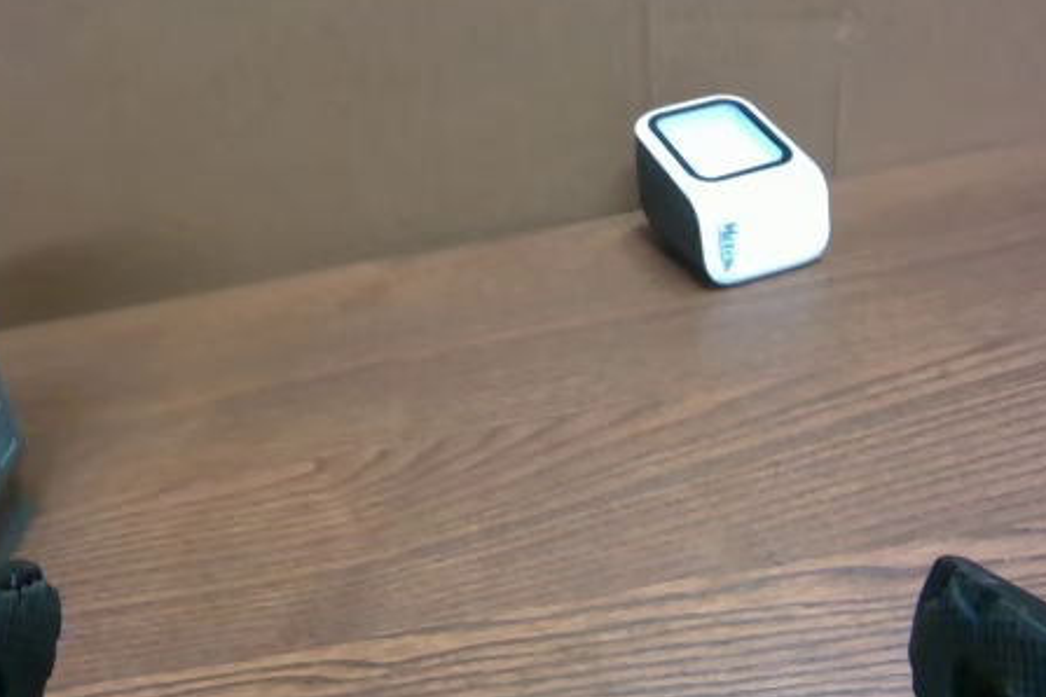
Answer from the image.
At what distance from the camera does the white barcode scanner appear (millimetres)? A rough figure will do. Answer in JSON. -> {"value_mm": 467}
Teleop here, how wide is the white barcode scanner so I can set the jaws (millimetres)? A rough figure will do. Answer in JSON. -> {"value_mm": 121}
